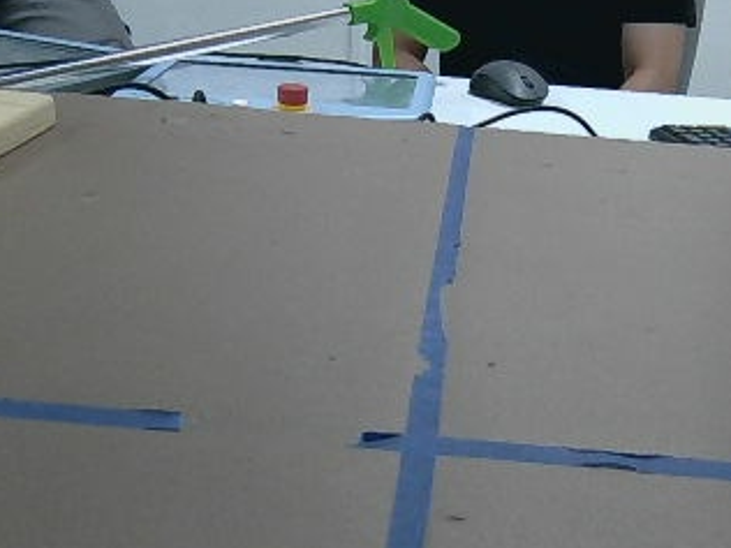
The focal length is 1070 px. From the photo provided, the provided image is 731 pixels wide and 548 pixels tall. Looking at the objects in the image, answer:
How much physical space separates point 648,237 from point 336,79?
684mm

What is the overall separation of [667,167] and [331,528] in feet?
1.35

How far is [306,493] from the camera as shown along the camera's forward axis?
0.947 feet

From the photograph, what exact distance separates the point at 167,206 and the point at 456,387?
20.9 cm

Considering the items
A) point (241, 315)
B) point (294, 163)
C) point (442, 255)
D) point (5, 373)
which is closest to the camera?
point (5, 373)

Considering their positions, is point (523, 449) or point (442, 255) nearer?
point (523, 449)

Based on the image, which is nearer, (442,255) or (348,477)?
(348,477)

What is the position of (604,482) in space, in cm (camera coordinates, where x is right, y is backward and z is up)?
(6.8, -29.9, -5.9)

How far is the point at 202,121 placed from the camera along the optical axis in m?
0.66

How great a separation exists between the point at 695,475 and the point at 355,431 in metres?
0.10

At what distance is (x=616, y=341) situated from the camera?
0.39 meters

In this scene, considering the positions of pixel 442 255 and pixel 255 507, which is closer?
pixel 255 507

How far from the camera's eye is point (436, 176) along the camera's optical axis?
1.893ft

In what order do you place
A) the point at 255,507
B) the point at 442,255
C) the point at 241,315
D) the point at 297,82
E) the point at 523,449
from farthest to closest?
the point at 297,82 > the point at 442,255 > the point at 241,315 > the point at 523,449 > the point at 255,507

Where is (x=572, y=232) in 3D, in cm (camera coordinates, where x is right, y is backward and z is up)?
(9.8, -50.3, 2.0)

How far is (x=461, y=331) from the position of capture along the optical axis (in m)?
0.39

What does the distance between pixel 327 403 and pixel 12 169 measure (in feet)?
0.92

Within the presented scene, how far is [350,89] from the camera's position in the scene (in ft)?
3.61

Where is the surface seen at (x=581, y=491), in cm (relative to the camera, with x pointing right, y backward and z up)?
(6.1, -29.5, -6.1)

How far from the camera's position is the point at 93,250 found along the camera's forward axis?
1.473 feet

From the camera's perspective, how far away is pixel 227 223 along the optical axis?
0.49 metres

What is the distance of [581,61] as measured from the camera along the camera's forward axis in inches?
65.29

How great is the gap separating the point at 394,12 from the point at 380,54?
0.05 m
